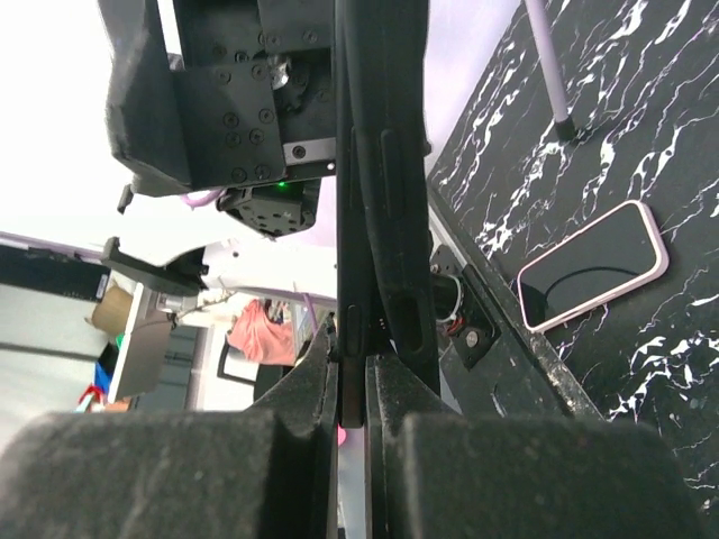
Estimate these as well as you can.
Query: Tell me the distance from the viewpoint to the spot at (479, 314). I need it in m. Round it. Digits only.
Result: 0.55
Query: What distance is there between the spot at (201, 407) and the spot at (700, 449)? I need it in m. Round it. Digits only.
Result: 2.65
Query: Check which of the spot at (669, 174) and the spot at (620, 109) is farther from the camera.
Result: spot at (620, 109)
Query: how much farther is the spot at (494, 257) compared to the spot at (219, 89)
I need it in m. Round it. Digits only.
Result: 0.38
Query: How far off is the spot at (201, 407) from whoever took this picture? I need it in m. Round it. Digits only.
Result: 2.59
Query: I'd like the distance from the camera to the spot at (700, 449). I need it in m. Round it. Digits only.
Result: 0.30
